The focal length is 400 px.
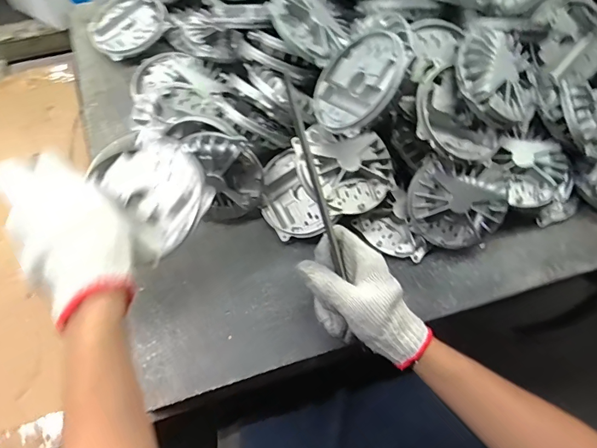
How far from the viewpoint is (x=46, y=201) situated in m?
0.320

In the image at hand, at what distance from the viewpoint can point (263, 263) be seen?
0.487m

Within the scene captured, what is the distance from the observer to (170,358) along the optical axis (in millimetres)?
445

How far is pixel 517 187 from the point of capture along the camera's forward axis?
47.3cm

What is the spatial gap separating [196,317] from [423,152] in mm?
323

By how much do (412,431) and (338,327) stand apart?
239mm

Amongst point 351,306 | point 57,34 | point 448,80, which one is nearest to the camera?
point 351,306

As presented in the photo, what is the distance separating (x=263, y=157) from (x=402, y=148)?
0.172 m

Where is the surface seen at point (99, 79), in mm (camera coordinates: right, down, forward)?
(-291, -213, 590)

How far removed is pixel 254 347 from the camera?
45.5 cm

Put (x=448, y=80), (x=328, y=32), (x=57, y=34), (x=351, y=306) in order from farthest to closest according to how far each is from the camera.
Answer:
1. (x=57, y=34)
2. (x=328, y=32)
3. (x=448, y=80)
4. (x=351, y=306)

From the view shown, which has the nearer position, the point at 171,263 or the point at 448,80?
the point at 448,80

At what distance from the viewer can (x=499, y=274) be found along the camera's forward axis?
1.617 ft

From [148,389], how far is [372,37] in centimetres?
43.8

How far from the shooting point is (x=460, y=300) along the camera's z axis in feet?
1.585

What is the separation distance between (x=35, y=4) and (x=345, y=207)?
1.988ft

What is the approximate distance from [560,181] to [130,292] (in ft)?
1.542

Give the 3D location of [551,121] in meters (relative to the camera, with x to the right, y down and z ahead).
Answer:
(0.295, -0.120, 0.469)

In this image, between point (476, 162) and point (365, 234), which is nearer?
point (476, 162)

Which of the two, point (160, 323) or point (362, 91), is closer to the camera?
point (362, 91)

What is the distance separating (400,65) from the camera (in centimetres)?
36.9

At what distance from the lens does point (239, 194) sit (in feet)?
1.565

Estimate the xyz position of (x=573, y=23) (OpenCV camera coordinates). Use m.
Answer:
(0.367, -0.267, 0.536)
